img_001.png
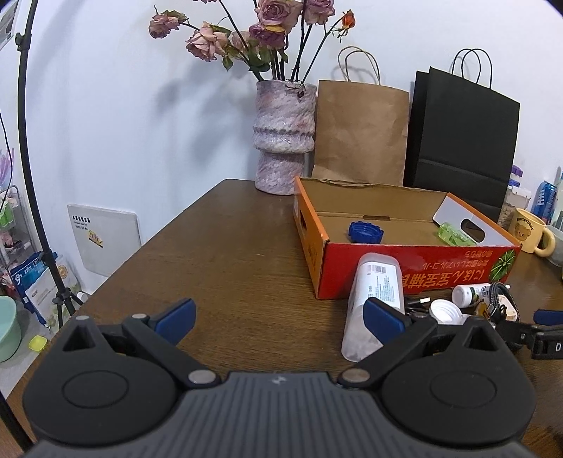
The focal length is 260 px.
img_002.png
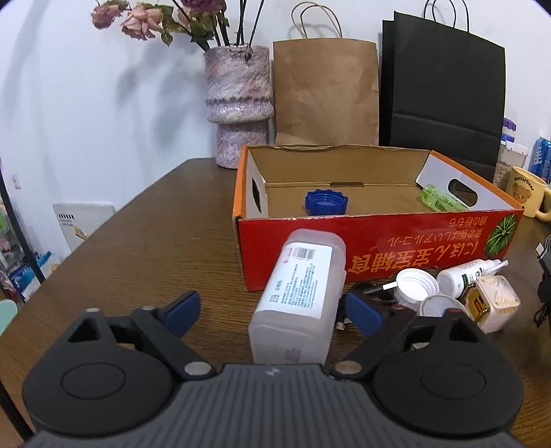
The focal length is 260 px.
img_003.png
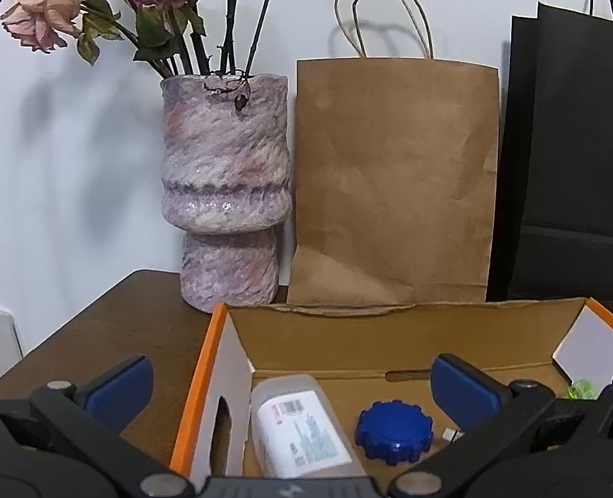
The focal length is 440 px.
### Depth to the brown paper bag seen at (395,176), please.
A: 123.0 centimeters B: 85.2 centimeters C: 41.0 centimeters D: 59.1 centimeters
C

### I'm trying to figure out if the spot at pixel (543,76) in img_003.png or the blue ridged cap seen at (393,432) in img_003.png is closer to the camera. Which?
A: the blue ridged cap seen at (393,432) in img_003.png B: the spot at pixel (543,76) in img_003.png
A

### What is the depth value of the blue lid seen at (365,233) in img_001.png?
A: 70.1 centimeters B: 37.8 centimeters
B

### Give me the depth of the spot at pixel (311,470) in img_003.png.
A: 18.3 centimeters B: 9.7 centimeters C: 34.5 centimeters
A

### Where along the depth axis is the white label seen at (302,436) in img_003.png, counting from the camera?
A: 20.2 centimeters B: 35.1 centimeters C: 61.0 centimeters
A

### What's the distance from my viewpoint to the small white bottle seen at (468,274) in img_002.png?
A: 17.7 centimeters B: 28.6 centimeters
A

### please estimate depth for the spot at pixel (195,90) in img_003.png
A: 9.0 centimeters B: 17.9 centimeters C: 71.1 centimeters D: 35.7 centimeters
D

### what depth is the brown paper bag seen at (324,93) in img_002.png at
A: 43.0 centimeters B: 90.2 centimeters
A

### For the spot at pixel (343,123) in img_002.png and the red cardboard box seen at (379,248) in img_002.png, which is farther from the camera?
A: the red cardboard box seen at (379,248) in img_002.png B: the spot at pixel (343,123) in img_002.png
B

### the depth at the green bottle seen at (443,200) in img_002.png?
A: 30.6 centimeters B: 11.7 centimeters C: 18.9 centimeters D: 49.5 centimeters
A

